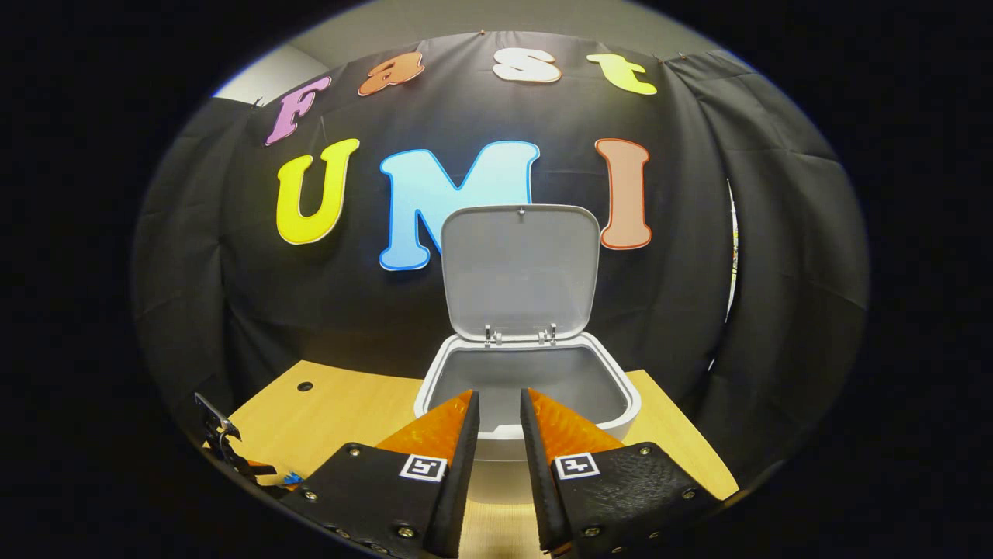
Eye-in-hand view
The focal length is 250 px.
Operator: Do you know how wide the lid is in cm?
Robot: 18.9
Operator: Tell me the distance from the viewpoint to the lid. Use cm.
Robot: 28.3
